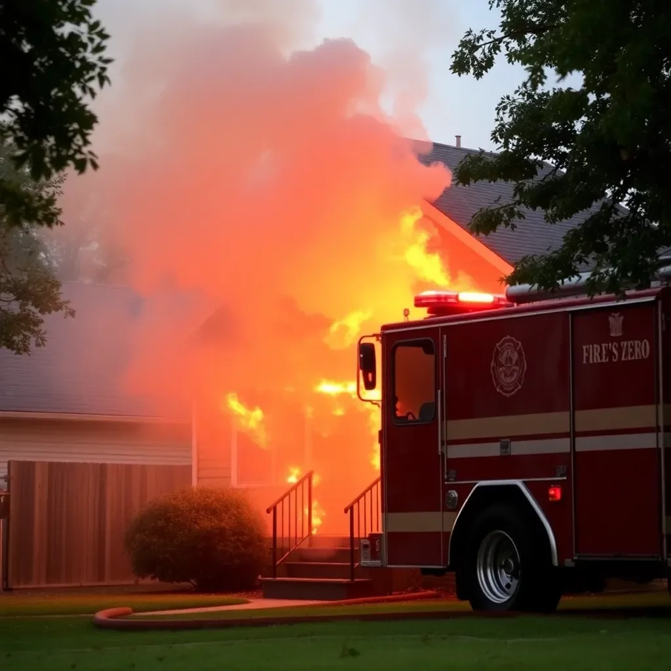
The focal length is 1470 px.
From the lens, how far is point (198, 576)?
66.7 ft

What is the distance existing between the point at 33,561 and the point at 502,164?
10468mm

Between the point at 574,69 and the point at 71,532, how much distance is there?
13539mm

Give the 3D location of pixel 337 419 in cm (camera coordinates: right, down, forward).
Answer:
(3, 122, 2134)

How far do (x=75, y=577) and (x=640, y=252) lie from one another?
43.5ft

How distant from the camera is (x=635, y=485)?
1207cm

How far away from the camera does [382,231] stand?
66.4ft

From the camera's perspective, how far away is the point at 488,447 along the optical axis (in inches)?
527

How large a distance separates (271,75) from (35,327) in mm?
5028

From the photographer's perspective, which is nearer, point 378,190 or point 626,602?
point 626,602

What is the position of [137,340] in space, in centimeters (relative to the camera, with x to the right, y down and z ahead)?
(-383, 10, 2859)

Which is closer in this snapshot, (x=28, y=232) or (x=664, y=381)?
(x=664, y=381)

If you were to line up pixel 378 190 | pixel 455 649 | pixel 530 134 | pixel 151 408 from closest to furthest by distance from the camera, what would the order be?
1. pixel 455 649
2. pixel 530 134
3. pixel 378 190
4. pixel 151 408

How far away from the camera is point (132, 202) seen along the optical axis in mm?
22297

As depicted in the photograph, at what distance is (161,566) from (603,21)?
1125 cm

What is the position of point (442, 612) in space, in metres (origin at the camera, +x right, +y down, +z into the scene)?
(0.93, 2.39, 12.75)

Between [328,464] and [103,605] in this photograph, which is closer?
[103,605]

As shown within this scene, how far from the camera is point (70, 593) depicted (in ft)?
71.2

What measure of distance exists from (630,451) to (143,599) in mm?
8775

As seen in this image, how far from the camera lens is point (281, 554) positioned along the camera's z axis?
20.9 meters

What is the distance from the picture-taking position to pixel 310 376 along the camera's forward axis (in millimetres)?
21250

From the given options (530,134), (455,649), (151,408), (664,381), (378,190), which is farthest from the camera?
(151,408)

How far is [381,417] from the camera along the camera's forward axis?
14656 mm
